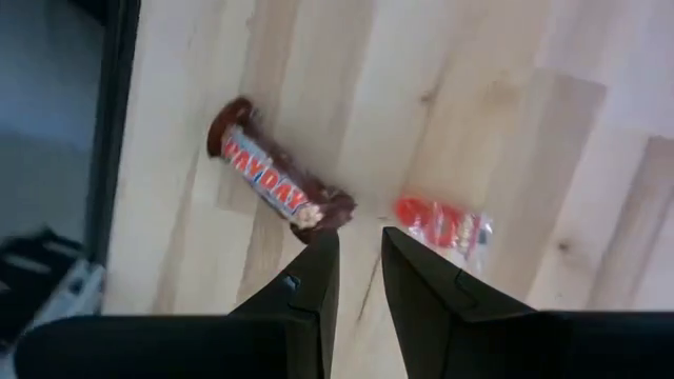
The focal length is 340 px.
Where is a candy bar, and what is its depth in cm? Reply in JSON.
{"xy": [310, 203], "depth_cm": 19.3}
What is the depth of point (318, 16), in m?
0.199
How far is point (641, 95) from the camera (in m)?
0.184
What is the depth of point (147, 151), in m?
0.228
